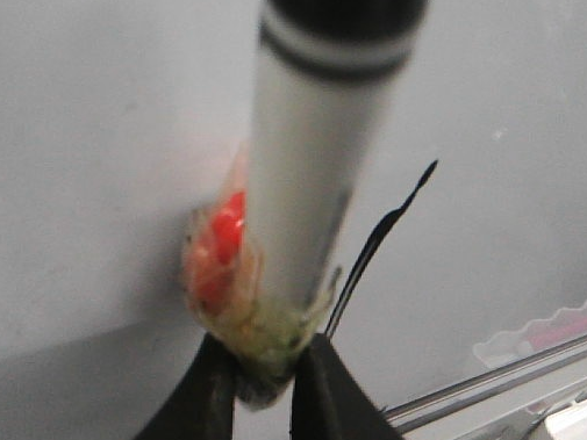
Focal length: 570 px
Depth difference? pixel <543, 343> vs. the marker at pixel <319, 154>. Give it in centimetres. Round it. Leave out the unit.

18

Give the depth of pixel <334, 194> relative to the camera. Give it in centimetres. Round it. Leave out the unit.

11

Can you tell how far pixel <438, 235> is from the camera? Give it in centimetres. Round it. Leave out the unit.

17

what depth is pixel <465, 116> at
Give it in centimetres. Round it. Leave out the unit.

14

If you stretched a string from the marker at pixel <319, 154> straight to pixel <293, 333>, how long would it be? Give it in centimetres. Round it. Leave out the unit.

3

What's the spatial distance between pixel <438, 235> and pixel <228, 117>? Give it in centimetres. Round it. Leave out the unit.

9

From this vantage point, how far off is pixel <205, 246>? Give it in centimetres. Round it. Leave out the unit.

10

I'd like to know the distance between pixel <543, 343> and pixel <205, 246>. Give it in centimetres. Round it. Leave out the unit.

23

